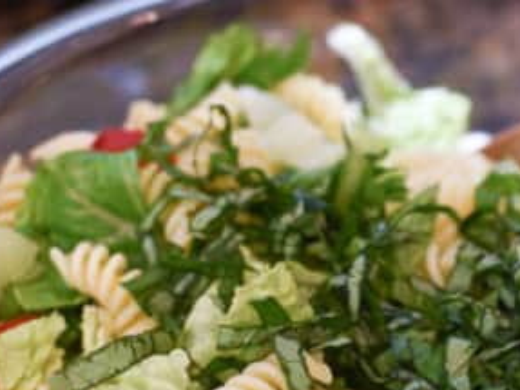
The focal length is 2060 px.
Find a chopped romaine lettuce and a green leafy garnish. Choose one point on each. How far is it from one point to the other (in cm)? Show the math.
Chopped romaine lettuce: pixel (399, 97), depth: about 58.6 cm
Green leafy garnish: pixel (238, 64), depth: about 55.3 cm
Difference across the image: about 4.2 cm
Depth difference = 58.6 - 55.3 = 3.3 cm
Distance = sqrt(difference across the image^2 + depth difference^2) = sqrt(4.2^2 + 3.3^2) = 5.3 cm
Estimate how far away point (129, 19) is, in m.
0.554
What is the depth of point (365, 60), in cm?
58.1
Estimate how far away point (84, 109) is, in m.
0.555
